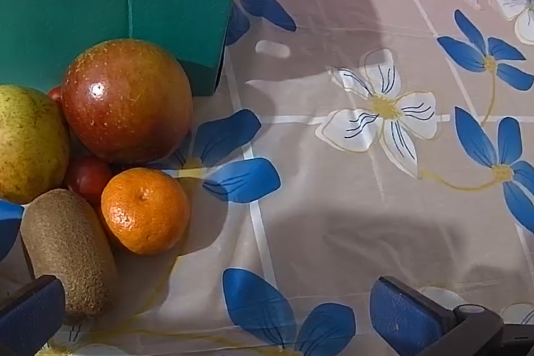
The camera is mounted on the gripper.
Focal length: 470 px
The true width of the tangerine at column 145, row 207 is 0.042m.
